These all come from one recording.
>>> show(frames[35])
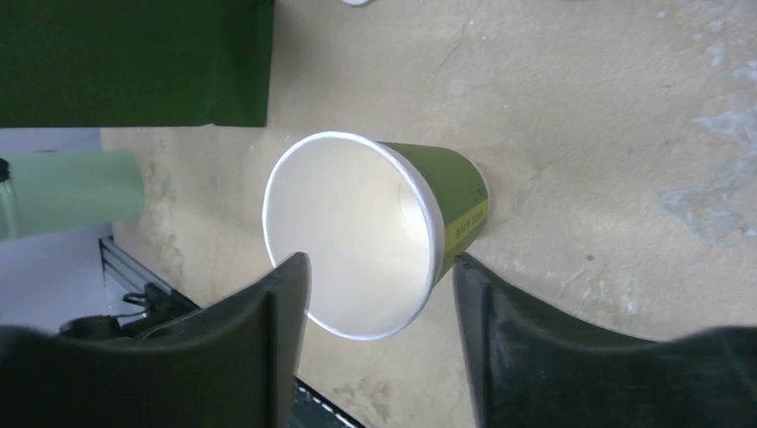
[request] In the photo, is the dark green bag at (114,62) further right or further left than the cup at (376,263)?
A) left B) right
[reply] A
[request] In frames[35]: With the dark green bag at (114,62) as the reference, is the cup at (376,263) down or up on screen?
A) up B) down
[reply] B
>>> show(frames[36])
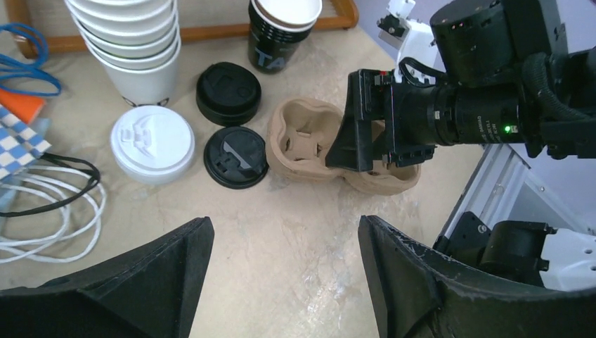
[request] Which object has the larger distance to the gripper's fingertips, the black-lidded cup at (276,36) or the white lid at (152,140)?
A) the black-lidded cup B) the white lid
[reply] A
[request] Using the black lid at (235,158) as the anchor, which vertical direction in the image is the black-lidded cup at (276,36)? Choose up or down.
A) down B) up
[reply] B
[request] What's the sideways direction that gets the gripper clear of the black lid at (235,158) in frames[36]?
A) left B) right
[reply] B
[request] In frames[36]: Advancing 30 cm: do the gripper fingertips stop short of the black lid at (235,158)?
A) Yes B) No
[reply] B
